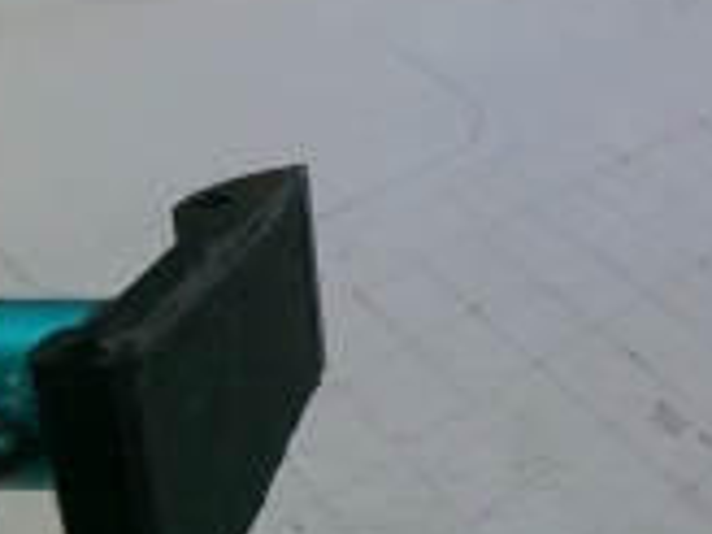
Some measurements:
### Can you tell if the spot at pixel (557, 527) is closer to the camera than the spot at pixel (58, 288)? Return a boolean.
True

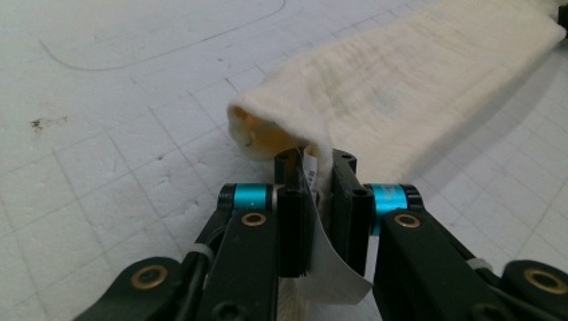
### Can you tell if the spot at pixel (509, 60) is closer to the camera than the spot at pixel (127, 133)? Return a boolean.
False

